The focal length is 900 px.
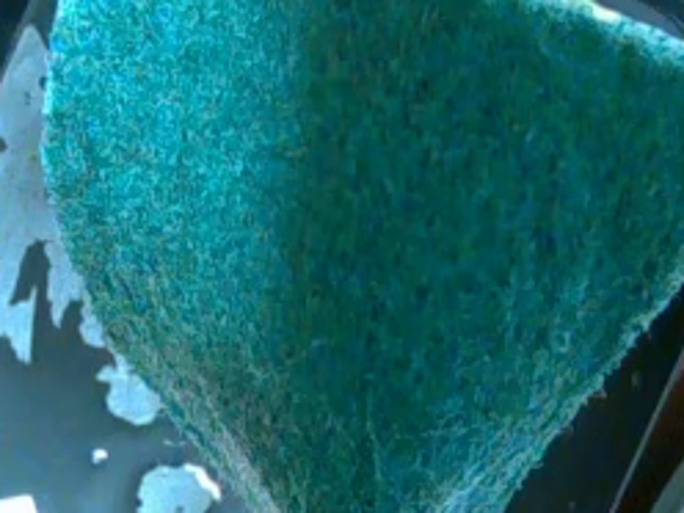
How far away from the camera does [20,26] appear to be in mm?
229

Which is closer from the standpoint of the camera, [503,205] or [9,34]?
[503,205]

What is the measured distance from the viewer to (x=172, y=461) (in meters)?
0.234

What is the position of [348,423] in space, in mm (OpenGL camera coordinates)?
(1, -14, -75)

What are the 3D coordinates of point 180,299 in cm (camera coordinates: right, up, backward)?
(-1.4, -0.4, -8.1)

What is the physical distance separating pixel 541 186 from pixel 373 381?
2.1 cm

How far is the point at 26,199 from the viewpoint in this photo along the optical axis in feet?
0.755

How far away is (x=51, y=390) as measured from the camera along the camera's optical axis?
0.231 meters

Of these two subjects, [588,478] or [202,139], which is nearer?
[202,139]

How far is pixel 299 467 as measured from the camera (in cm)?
7.7

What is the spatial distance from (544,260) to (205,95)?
3.2 cm

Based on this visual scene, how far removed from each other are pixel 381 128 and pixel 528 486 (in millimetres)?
192

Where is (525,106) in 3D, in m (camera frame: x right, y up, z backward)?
(0.015, 0.012, -0.072)

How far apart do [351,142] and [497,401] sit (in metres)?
0.025

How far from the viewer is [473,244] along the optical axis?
0.073m

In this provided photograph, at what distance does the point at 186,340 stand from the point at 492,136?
3.3 centimetres

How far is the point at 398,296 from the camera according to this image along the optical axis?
74 mm

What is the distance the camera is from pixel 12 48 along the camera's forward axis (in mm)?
229

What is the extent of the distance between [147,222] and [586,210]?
1.51 inches

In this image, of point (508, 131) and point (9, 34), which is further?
point (9, 34)

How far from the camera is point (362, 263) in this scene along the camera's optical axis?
0.074 metres
